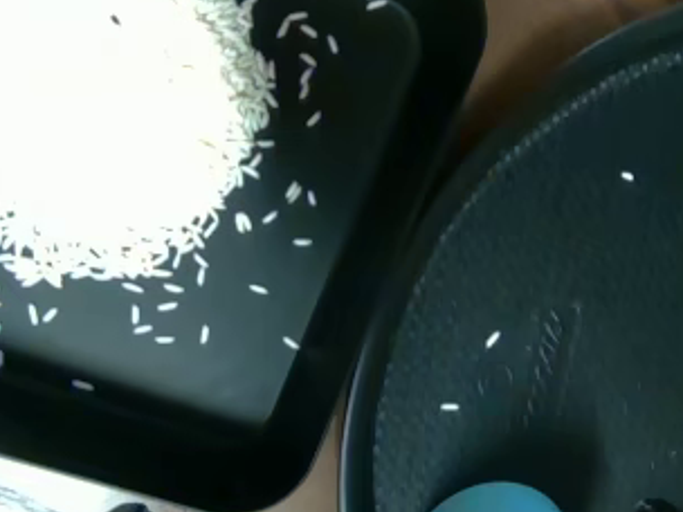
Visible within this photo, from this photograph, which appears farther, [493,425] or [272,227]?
[493,425]

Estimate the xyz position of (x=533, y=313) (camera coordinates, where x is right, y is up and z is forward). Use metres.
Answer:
(0.074, -0.022, 0.276)

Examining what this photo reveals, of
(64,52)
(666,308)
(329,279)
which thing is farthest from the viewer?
(666,308)

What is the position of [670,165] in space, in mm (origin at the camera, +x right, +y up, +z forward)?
(130, 36, 279)

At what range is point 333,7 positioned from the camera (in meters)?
0.250

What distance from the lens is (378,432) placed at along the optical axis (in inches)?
10.54

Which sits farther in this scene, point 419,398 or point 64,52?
point 419,398

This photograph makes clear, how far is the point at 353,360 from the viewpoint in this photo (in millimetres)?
234

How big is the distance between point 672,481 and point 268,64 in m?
0.234

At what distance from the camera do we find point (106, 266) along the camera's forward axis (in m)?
0.247

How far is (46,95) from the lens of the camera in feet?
0.780

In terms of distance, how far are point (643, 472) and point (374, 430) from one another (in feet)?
0.395

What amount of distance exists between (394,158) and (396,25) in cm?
4.6

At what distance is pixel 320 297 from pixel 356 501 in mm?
76

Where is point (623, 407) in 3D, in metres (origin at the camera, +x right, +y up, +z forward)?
(0.115, -0.062, 0.288)

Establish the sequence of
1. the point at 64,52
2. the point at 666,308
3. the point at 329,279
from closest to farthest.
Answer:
1. the point at 64,52
2. the point at 329,279
3. the point at 666,308

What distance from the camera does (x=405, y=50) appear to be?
25.6 centimetres

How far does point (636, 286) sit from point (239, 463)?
16.7cm

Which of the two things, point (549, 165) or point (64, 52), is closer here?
point (64, 52)

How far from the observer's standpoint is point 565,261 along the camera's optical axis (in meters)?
0.276

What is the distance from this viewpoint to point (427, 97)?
0.817ft

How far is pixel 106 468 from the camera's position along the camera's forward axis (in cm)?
22.8

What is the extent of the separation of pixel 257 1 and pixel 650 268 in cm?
17.9
